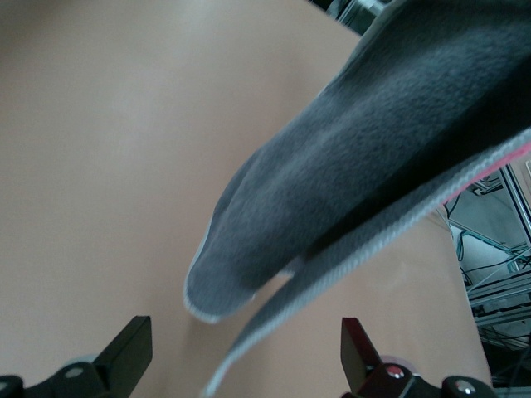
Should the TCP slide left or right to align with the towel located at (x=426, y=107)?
right
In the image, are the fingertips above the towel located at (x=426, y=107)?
no
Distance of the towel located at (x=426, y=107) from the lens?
11.9 cm
